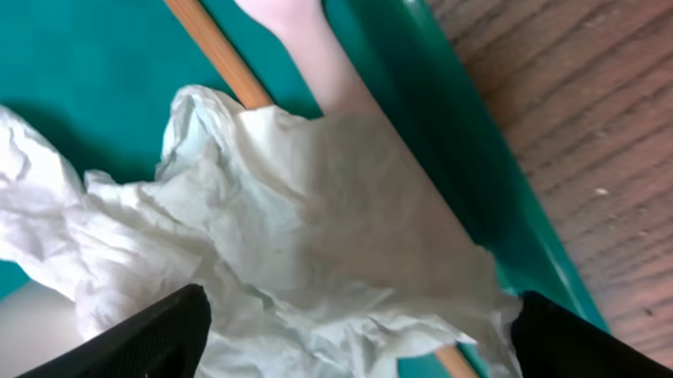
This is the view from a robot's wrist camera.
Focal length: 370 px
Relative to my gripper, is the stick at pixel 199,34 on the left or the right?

Left

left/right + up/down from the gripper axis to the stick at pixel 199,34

Left: 4.3 cm, up: 6.2 cm

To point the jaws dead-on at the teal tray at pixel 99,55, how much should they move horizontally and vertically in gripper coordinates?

Left: 7.6 cm, up: 5.6 cm

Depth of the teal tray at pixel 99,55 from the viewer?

10.7 cm

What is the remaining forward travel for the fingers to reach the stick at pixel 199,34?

3.4 cm

